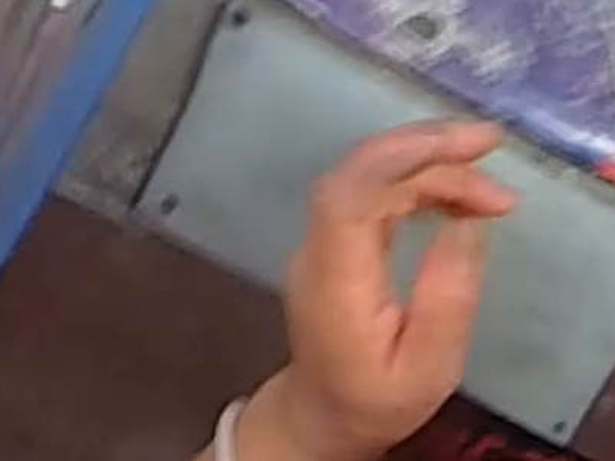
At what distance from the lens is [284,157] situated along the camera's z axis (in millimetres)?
439

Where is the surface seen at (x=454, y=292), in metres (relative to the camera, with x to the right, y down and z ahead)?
(0.049, 0.020, 0.375)

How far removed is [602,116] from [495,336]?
0.10m

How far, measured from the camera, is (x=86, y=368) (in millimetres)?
1142

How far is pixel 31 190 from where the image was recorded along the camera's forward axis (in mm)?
378

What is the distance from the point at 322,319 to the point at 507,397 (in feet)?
0.38

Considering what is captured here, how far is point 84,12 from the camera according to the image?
36.6 centimetres

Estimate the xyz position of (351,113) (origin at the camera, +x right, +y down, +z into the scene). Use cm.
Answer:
(1.8, -4.6, 43.9)

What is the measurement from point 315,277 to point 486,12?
0.443 feet

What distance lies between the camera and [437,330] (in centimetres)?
37.9

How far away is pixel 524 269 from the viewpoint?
0.44 metres

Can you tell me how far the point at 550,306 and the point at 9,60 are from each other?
225 mm

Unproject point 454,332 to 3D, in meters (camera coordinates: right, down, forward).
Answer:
(0.050, 0.034, 0.381)

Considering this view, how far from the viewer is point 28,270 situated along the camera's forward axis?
1.14m

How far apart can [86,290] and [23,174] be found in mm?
777

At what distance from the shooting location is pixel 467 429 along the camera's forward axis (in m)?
0.50

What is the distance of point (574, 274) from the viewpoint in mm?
443
